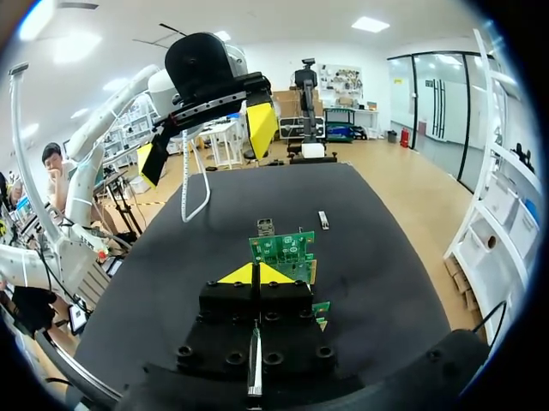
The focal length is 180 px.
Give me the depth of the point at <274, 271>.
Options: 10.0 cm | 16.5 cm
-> 10.0 cm
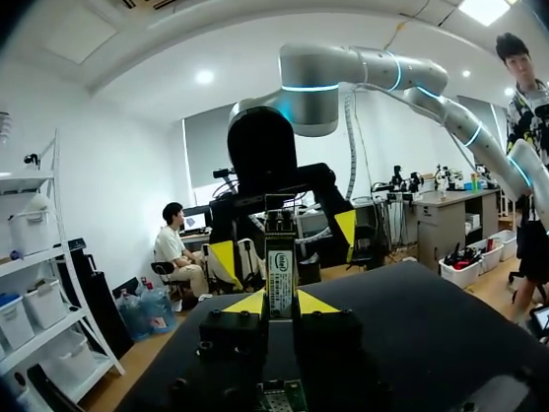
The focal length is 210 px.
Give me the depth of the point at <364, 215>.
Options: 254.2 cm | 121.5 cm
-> 254.2 cm
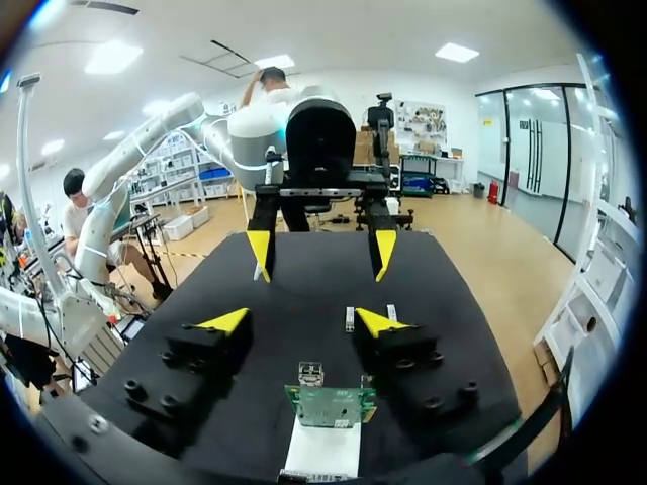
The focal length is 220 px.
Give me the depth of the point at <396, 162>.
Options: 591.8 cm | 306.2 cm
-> 306.2 cm
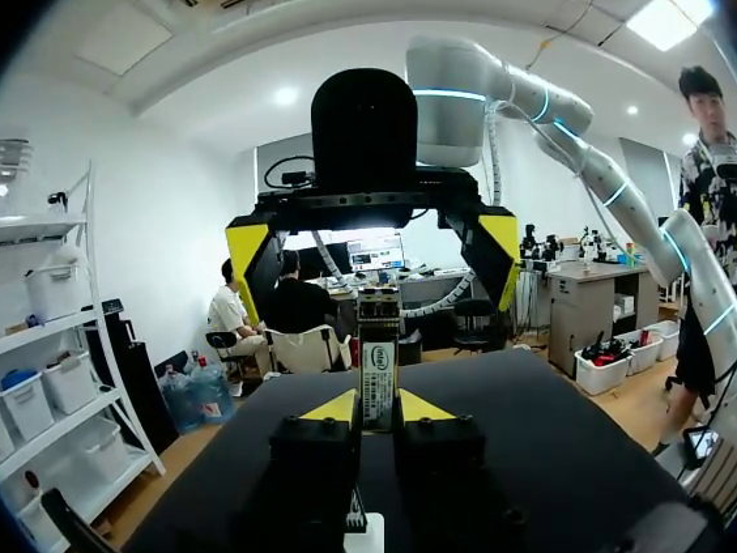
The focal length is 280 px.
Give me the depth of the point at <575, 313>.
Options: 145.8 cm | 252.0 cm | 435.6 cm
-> 145.8 cm
